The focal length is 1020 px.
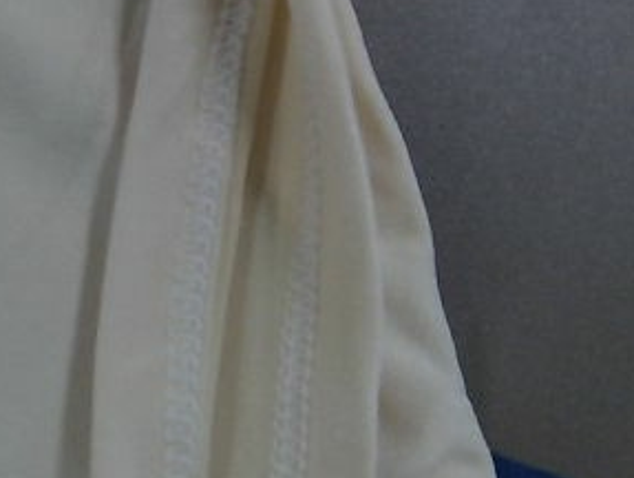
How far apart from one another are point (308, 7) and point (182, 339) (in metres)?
0.066

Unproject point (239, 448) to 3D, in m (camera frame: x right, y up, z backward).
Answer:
(-0.014, -0.038, -0.192)

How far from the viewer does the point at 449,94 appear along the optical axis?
20.9 centimetres

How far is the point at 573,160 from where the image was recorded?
212 mm

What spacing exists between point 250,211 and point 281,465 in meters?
0.047

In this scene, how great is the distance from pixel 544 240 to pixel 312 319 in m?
0.051

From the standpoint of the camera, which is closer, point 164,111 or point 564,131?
point 164,111

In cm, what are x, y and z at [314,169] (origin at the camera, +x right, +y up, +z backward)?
(0.0, 1.3, -19.6)

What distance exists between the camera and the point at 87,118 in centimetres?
18.9

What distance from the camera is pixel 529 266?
8.29 inches

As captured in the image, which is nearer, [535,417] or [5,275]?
[5,275]

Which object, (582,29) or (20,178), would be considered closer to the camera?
(20,178)

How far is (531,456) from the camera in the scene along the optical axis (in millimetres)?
210

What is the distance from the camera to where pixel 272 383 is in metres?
0.193

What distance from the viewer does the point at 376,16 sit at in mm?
207

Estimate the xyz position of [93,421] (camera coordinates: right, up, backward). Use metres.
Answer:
(-0.041, -0.034, -0.189)

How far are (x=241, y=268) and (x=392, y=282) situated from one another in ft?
0.094

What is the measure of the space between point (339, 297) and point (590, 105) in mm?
66

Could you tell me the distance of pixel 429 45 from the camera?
0.208 metres

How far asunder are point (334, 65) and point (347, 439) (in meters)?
0.069

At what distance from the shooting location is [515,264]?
210mm
